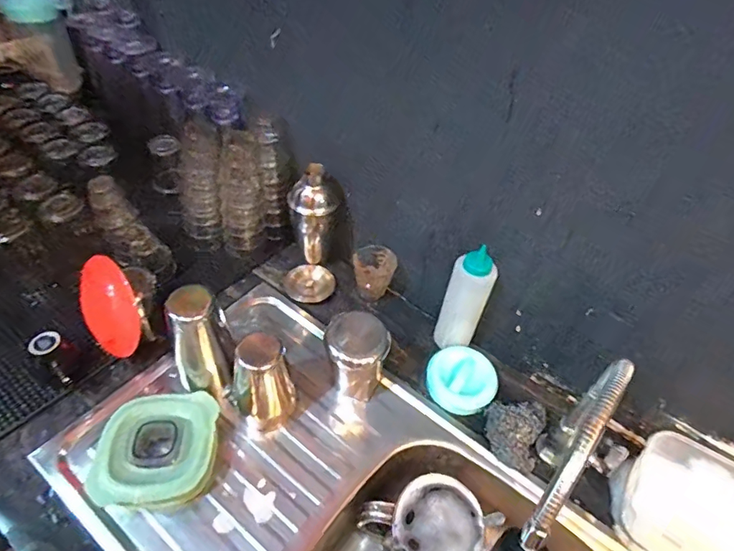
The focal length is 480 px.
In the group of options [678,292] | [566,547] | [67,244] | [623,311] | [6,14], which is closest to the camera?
[678,292]

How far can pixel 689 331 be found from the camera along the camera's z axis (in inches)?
21.92

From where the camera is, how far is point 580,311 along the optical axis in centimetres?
63.9

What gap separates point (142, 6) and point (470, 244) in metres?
0.74

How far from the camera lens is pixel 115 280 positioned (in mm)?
680

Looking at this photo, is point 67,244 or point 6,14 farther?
point 6,14

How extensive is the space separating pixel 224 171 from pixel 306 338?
399 millimetres

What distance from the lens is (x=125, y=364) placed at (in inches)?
28.12

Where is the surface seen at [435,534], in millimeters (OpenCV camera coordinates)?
(86, 324, 598)

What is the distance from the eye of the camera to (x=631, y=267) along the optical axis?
56.0 centimetres

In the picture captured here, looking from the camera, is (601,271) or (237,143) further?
(237,143)

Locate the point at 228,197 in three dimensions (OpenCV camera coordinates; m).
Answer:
(-0.230, -0.129, 0.795)

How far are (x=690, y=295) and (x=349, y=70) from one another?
56.2 centimetres

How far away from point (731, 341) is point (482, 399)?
12.26 inches

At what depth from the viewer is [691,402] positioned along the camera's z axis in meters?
0.60

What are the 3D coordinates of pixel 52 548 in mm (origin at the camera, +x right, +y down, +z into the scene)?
(-365, 316, 561)

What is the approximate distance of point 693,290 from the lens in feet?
1.74

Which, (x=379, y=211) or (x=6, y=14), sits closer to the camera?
(x=379, y=211)

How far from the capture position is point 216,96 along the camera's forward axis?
2.702 feet

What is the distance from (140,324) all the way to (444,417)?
18.11 inches

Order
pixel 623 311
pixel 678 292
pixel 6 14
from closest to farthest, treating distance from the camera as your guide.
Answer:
pixel 678 292, pixel 623 311, pixel 6 14

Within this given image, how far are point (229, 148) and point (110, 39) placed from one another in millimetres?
405

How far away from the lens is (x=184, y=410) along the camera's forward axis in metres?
0.63
